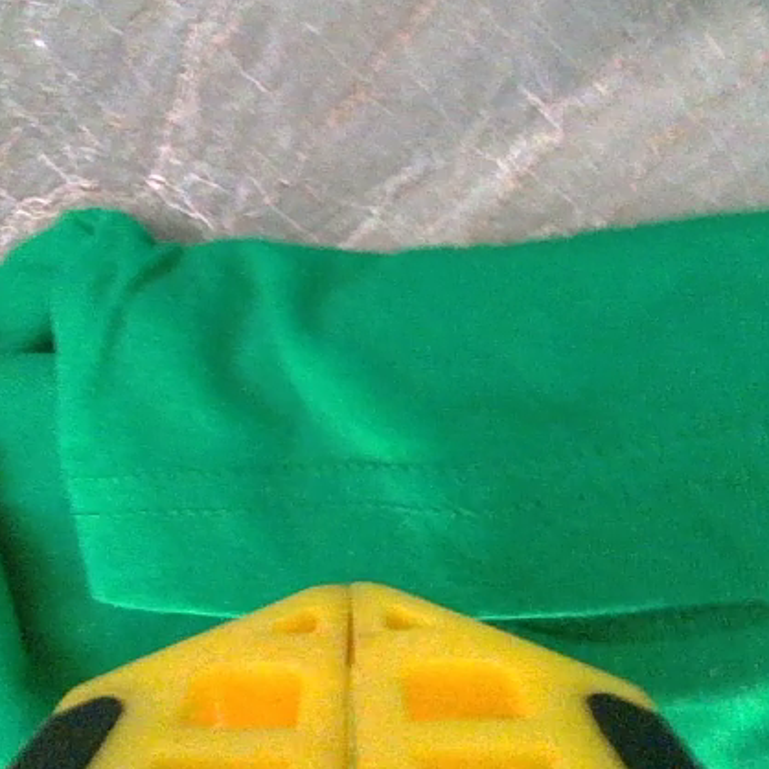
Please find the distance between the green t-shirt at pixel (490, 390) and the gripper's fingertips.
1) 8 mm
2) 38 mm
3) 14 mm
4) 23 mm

2) 38 mm

